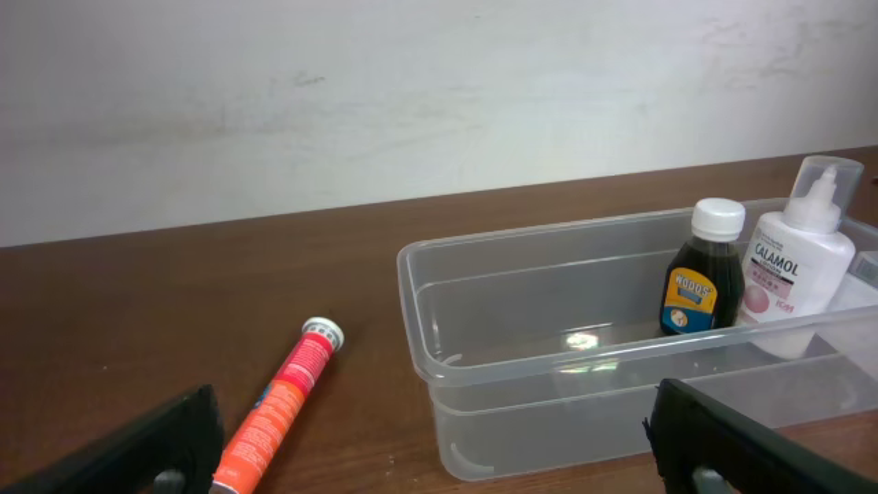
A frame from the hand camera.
1. Looking at a see-through print of this image from behind, is the orange tube at (248, 453) to the right or left of the dark bottle at (703, 294)?
Right.
2. Counting the orange tube at (248, 453) and the dark bottle at (703, 294), how many lie further left in the image than the dark bottle at (703, 294): one or none?
One.
3. If this image were projected onto a see-through screen, is the white bottle at (800, 253) on the left or right for viewers behind the screen?
Left.
4. If the robot turns its camera a little to the left, does the white bottle at (800, 253) move toward the middle of the view?
No.
5. If detections are sorted by top-left-origin y in descending order, which comes first, the white bottle at (800, 253) or the orange tube at (248, 453)?
The orange tube.
